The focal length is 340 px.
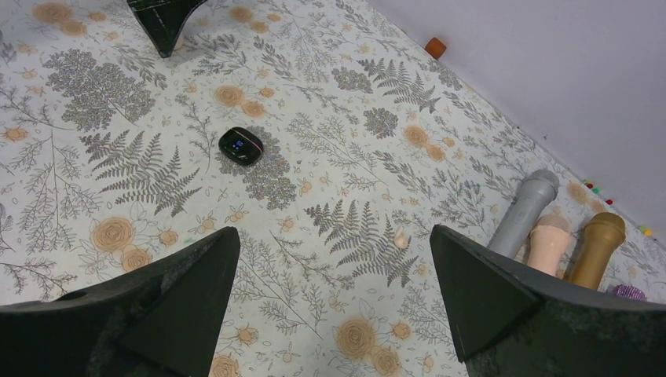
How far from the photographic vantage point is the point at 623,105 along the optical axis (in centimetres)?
49.8

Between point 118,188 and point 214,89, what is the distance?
0.189m

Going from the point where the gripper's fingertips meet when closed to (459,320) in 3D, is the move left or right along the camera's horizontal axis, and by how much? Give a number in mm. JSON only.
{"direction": "right", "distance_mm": 43}

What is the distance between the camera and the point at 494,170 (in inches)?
21.26

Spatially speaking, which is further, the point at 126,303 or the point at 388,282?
the point at 388,282

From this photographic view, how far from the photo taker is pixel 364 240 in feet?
1.423

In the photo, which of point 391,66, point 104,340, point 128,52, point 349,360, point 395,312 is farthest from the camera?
point 391,66

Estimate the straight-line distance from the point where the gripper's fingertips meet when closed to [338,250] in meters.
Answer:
0.276

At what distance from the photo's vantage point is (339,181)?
18.29 inches

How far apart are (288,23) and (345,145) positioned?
0.264 meters

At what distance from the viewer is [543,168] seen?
1.865 feet

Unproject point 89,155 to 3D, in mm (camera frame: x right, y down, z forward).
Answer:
(-294, -43, 401)

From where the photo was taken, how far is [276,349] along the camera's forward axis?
1.160 ft

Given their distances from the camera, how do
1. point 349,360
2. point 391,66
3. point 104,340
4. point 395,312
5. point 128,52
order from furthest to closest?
point 391,66
point 128,52
point 395,312
point 349,360
point 104,340

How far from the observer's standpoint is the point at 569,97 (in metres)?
0.542

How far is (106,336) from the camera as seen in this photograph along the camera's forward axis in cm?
6.5

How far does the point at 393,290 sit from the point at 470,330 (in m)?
0.316

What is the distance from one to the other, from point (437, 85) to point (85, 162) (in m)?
0.542

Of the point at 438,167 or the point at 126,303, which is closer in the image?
the point at 126,303

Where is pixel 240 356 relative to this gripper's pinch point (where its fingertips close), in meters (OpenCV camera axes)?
(-0.096, 0.148, 0.194)

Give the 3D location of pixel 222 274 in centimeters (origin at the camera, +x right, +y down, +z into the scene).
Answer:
(-4.3, 3.1, 12.9)

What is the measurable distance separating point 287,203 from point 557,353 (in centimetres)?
38.3

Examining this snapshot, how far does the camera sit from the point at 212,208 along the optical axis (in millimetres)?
407

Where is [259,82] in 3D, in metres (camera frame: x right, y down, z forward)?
(-0.116, -0.167, 0.513)

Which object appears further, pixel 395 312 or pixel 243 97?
pixel 243 97

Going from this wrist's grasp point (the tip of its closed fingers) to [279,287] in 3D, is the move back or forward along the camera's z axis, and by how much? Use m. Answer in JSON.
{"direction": "forward", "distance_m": 0.234}

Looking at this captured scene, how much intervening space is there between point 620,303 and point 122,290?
10.7 centimetres
